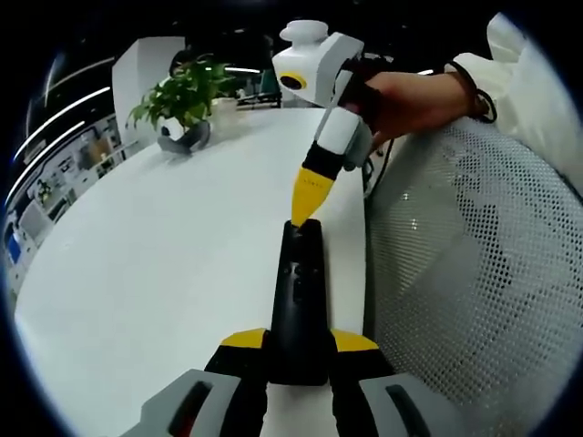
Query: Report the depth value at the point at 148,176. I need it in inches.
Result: 15.0 inches
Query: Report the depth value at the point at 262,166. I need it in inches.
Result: 13.5 inches
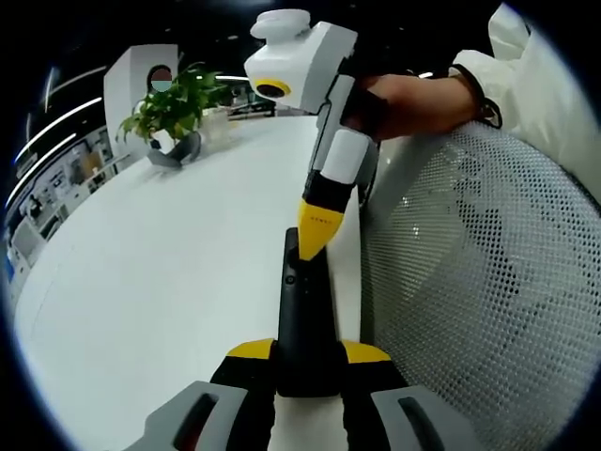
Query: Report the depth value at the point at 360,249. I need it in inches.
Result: 7.7 inches
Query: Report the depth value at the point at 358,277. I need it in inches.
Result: 6.6 inches
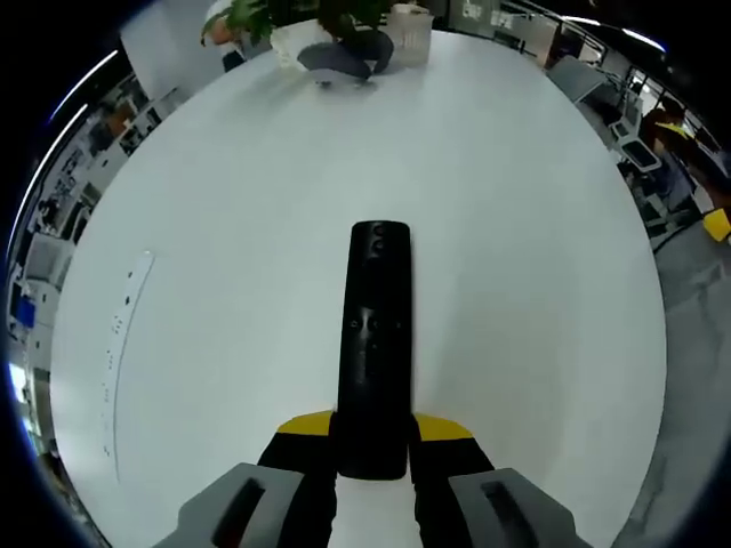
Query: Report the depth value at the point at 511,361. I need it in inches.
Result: 5.2 inches
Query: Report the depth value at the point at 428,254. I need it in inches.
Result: 6.2 inches
